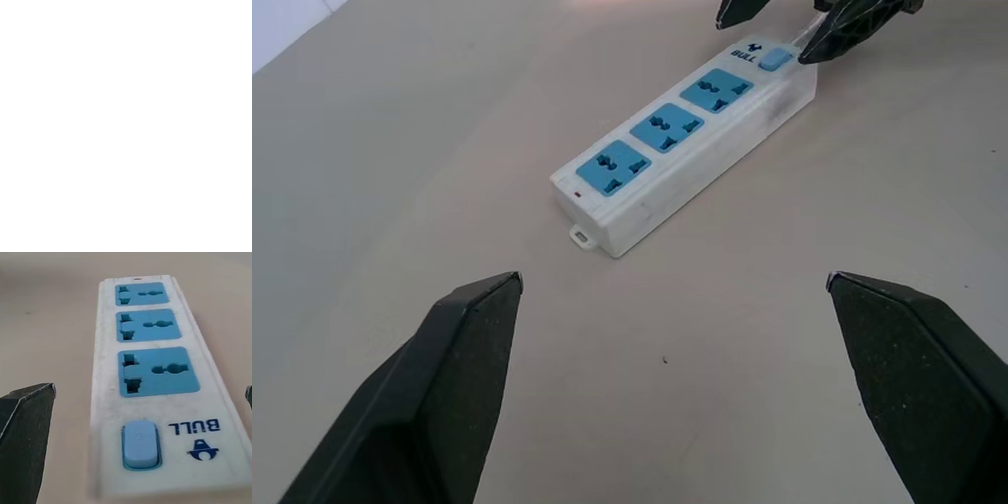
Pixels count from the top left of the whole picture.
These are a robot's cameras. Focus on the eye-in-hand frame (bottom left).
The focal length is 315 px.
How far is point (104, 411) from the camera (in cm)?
12.0
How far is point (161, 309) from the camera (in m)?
0.188
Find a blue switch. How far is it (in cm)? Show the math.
Location: (140, 443)
Endpoints: (122, 445), (159, 445)
Size in the image = 159 - 122 = 37 px
True size ≈ 1.2 cm
Distance from the camera = focal length · true size / size in the image = 315 · 1.2 / 37 = 10.2 cm
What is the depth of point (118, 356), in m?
0.150
